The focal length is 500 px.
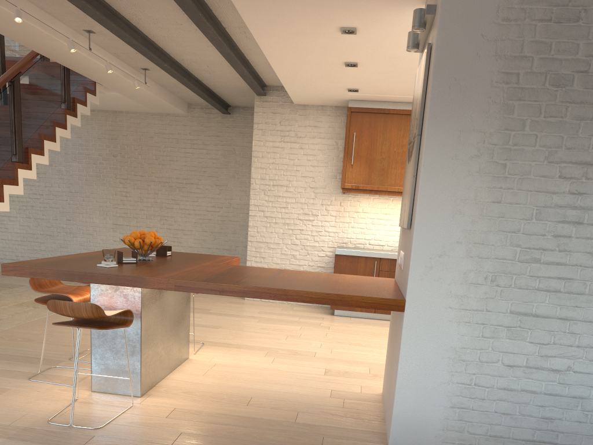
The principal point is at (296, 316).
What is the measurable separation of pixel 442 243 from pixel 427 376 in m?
0.77

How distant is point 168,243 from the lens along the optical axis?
9.21 m

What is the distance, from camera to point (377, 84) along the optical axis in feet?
18.5

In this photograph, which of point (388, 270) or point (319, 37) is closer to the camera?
point (319, 37)

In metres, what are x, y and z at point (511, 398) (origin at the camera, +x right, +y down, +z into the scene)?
(1.24, 0.47, 2.91)

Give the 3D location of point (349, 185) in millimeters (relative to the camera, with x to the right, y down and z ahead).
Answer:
(700, -1736, 6668)

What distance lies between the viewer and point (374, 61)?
4.80 meters

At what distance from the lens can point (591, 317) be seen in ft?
9.08

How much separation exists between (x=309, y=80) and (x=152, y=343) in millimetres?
3666

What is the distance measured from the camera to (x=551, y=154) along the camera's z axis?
2.64m

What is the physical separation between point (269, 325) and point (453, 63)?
12.8 ft

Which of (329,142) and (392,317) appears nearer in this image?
(392,317)

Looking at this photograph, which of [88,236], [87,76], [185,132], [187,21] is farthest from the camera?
[88,236]

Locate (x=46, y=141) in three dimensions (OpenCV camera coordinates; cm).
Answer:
(-305, -213, 616)

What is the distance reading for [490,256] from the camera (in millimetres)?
2774

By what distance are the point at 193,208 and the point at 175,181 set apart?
0.56 metres

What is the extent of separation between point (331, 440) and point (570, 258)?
1.71 metres

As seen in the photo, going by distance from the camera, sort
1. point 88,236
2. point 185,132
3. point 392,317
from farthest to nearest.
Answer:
point 88,236 > point 185,132 > point 392,317

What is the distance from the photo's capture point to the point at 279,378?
4193 millimetres

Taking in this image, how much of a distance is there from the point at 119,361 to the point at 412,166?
234 centimetres

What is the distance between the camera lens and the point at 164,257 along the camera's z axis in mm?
4165

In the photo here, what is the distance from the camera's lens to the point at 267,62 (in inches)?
232

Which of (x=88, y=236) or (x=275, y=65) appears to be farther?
(x=88, y=236)
